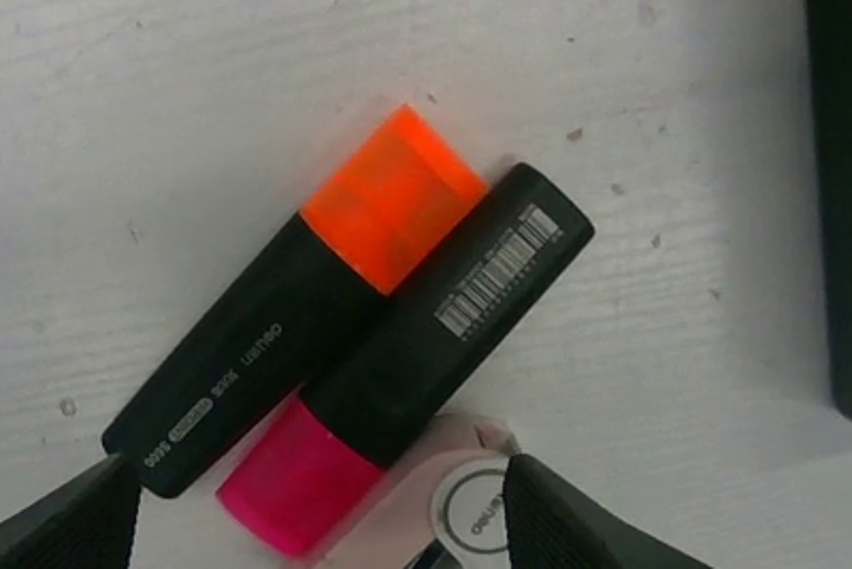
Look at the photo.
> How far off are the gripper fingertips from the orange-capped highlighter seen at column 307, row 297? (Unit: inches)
About 2.0 inches straight-line.
